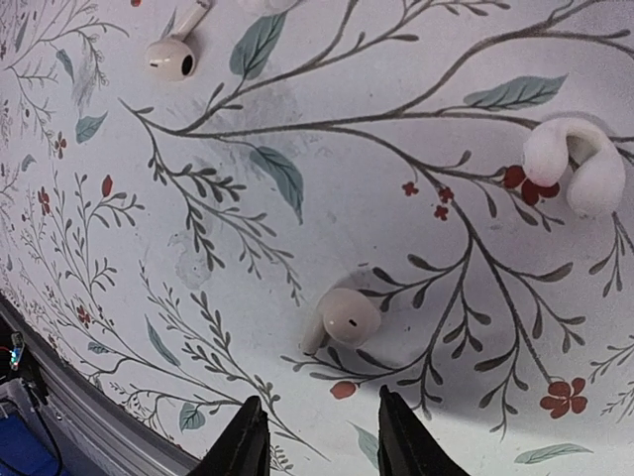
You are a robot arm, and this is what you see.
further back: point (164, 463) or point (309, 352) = point (164, 463)
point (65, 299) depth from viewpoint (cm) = 18
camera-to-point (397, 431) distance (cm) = 7
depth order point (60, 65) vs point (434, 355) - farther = point (60, 65)
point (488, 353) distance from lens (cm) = 9
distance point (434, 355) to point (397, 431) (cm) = 3
